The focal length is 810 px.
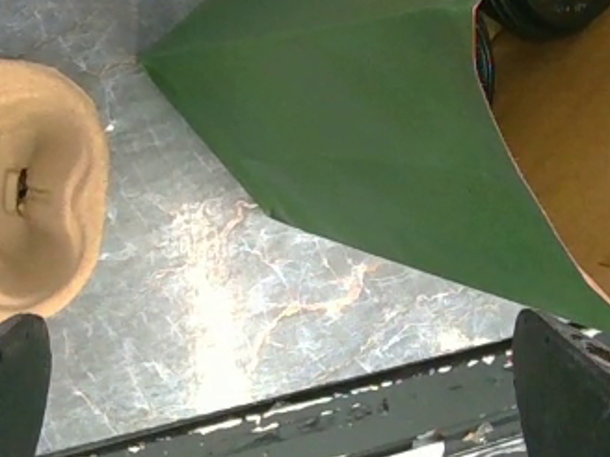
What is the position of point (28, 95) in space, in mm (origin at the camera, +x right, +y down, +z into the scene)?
(-109, -52, 314)

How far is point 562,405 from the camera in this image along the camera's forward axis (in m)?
0.122

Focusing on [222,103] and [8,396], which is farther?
[222,103]

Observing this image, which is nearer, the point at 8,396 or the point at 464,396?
the point at 8,396

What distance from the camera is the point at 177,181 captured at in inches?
16.41

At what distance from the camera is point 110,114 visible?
0.399m

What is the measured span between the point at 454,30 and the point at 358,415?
350 millimetres

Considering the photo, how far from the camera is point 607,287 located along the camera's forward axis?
0.786ft

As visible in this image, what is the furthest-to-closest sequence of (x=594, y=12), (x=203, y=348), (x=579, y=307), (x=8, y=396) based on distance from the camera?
(x=203, y=348), (x=594, y=12), (x=579, y=307), (x=8, y=396)

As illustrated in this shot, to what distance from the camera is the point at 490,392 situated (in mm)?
519

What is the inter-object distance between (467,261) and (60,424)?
0.252m

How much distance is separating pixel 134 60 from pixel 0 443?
0.303 meters

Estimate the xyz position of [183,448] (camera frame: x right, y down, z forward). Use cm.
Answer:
(-6.7, 12.0, 43.6)

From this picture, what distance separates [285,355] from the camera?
45.6 centimetres

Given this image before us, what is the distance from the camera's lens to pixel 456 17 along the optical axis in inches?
6.35

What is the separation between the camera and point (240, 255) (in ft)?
1.433

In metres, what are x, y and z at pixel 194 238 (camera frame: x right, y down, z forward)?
(-0.059, 0.005, 0.425)

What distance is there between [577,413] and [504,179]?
0.078 metres

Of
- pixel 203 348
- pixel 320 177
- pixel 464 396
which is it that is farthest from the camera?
pixel 464 396

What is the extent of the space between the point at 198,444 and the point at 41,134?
0.196 m

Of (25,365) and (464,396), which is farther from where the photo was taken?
(464,396)

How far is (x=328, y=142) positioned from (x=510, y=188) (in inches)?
3.76

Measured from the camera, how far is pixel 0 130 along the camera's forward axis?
1.117ft
